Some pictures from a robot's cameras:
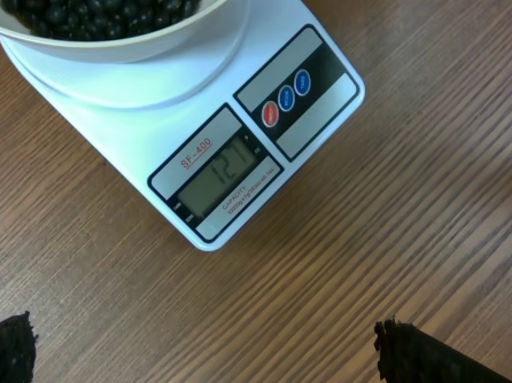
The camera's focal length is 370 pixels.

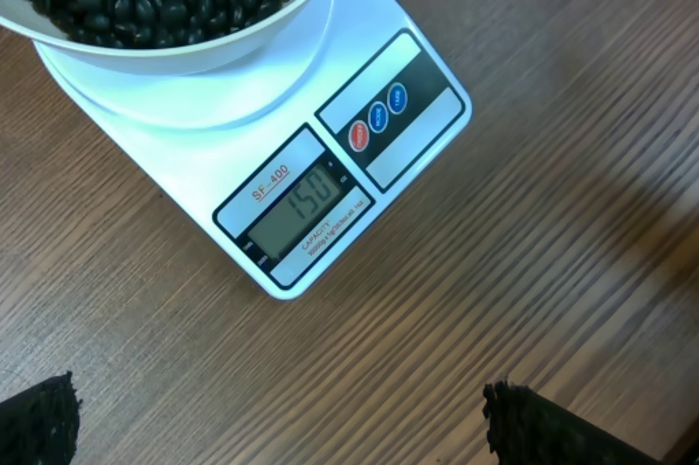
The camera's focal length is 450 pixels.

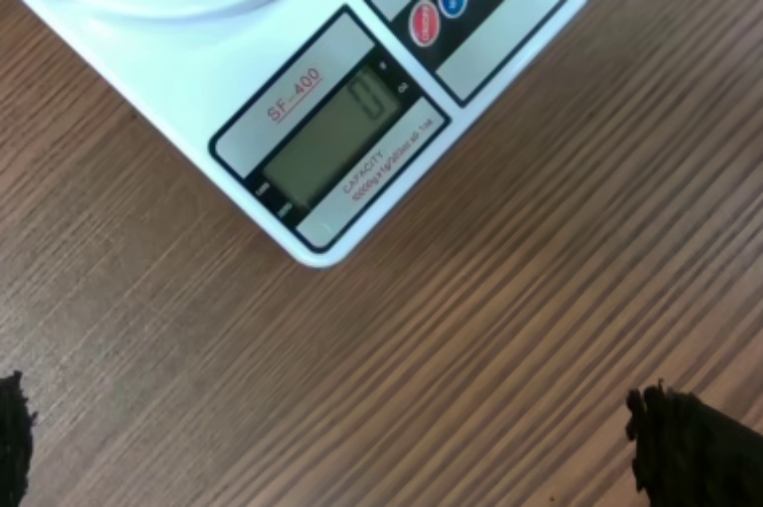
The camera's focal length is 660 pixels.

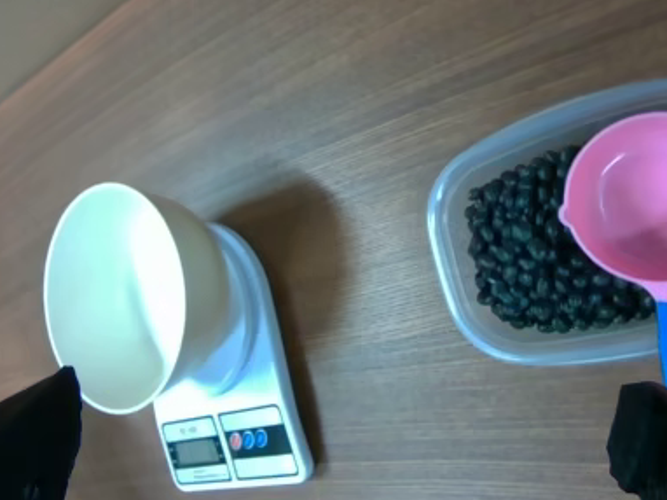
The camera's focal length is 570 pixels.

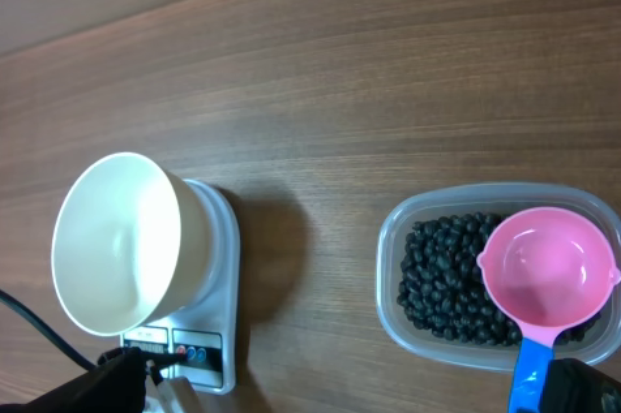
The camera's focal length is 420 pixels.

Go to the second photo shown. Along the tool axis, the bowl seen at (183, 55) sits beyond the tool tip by 8 cm.
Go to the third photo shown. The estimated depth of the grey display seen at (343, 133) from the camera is 23 cm.
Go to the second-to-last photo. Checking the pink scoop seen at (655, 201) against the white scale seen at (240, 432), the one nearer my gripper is the pink scoop.
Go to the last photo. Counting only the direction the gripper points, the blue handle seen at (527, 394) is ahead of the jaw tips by 12 cm.
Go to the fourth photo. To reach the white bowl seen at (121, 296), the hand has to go left.
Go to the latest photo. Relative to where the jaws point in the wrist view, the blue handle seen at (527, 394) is 13 cm down.
